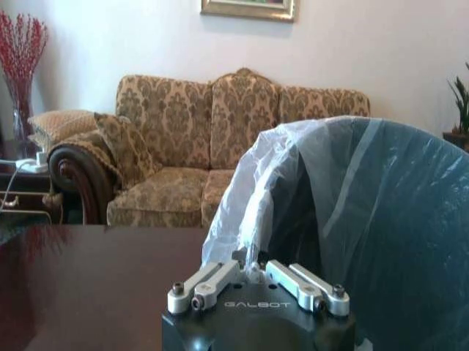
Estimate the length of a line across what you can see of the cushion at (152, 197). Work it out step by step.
True size ≈ 48.5 cm
Edges: (116, 197), (201, 197)
Size in pixels = 201 - 116 = 85 px
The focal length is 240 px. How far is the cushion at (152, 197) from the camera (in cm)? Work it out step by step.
Depth = focal length · true size / size in pixels = 240 · 48.5 / 85 = 136.9 cm
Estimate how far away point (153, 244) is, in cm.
87.8
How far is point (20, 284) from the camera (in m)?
0.660
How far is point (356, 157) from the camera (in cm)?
24.7
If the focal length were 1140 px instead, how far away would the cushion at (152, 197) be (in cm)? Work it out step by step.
Depth = focal length · true size / size in pixels = 1140 · 48.5 / 85 = 650.5 cm
